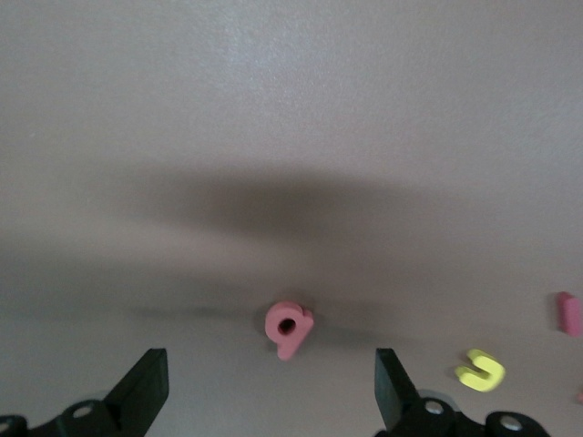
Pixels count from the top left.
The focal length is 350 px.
- Give the 3D distance separating the brown table at (272,117) and point (212,373).
1: 28 centimetres
2: 50 centimetres
3: 16 centimetres
4: 9 centimetres
- 3
- What's the range from the camera to the brown table at (272,117)?
1: 29 centimetres
2: 18 centimetres
- 2
- Depth of point (161,310) from the viewer?
1: 20 centimetres
2: 12 centimetres
- 1
- Point (78,202) — depth?
1: 49 centimetres
2: 18 centimetres
3: 30 centimetres
4: 11 centimetres
- 2
- What is the Euclidean distance between point (108,422) and point (22,374)?
1: 31 centimetres
2: 16 centimetres
- 2
- What depth does the camera see point (464,381) at?
1: 22 centimetres
2: 11 centimetres
- 1
- between point (108,422) and point (154,382) which is further from camera
1: point (108,422)
2: point (154,382)
- 2
- Please tell me the depth of point (22,374) as seen from the camera.
1: 21 centimetres
2: 10 centimetres
- 1
